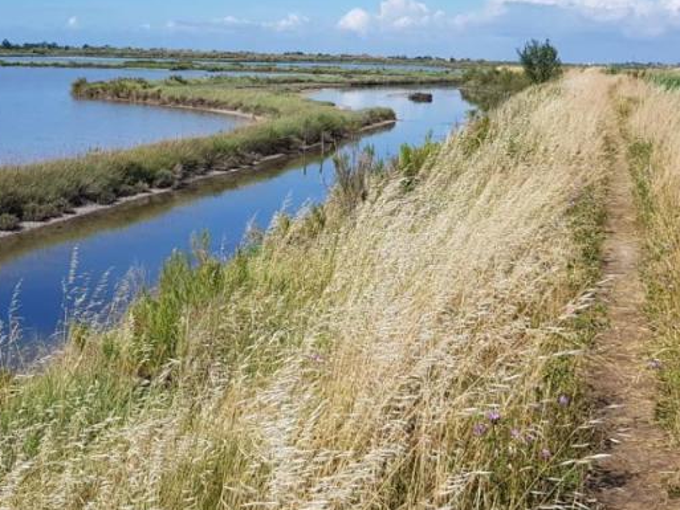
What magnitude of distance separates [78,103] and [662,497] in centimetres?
6255

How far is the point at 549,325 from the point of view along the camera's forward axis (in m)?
6.03

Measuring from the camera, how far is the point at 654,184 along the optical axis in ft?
48.5

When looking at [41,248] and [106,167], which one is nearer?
[41,248]

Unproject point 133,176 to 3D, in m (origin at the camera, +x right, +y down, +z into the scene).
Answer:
(-6.45, -2.45, 28.12)

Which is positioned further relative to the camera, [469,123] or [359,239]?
[469,123]

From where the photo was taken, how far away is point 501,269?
6882mm

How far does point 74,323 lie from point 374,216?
3.70 m

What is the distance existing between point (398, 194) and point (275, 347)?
7.28 m

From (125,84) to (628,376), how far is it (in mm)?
68559

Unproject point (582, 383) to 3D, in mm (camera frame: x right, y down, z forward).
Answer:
(1676, 871, 6631)

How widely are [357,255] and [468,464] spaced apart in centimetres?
359

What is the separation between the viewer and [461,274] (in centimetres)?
670

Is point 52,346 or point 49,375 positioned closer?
point 49,375

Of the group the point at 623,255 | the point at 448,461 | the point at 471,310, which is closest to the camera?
the point at 448,461

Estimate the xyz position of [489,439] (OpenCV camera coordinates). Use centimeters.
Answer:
(80, 97, 514)

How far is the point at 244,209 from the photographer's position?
1026 inches

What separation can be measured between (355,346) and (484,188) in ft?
20.5

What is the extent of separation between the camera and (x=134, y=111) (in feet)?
191

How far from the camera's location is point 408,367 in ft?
17.0

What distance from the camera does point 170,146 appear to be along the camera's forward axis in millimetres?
31912

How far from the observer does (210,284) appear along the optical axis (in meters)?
9.46

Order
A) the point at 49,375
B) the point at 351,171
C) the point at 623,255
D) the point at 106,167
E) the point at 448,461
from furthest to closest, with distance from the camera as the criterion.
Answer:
the point at 106,167 > the point at 351,171 > the point at 623,255 > the point at 49,375 > the point at 448,461
